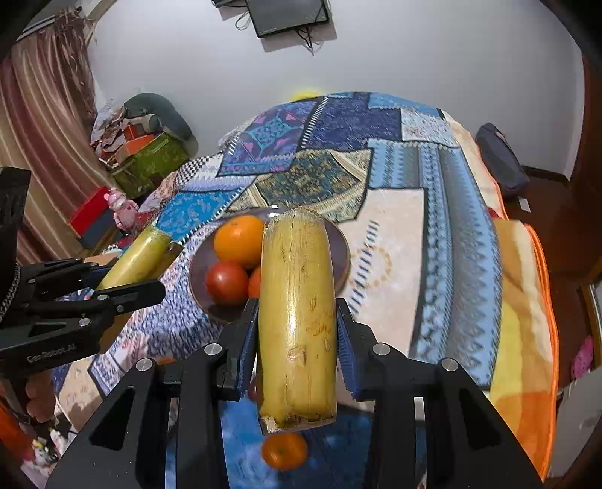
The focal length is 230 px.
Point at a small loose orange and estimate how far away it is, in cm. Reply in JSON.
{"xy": [284, 449], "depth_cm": 11.8}
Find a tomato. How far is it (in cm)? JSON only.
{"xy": [225, 282], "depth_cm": 21.8}
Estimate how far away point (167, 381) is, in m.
0.062
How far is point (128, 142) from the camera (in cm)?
107.8
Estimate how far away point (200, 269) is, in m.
0.275
